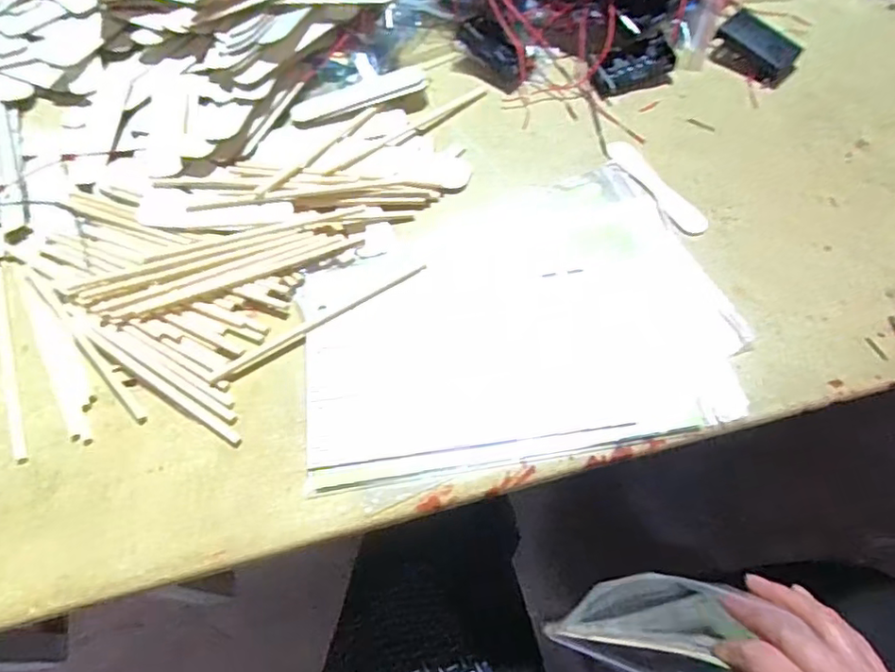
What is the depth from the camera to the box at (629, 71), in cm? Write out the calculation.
Opposite edges: (592, 77), (675, 56)
Real span parallel to the image plane: about 6.5 cm
Span in pixels = sqrt((675 - 592)^2 + (77 - 56)^2) = 86 px
Focal length: about 600 px
Depth = focal length * real span / span in pixels = 600 * 6.5 / 86 = 45.3 cm
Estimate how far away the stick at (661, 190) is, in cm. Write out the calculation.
Opposite edges: (609, 142), (703, 234)
Real span parallel to the image plane: about 8.9 cm
Span in pixels = sqrt((703 - 609)^2 + (234 - 142)^2) = 132 px
Depth = focal length * real span / span in pixels = 600 * 8.9 / 132 = 40.5 cm
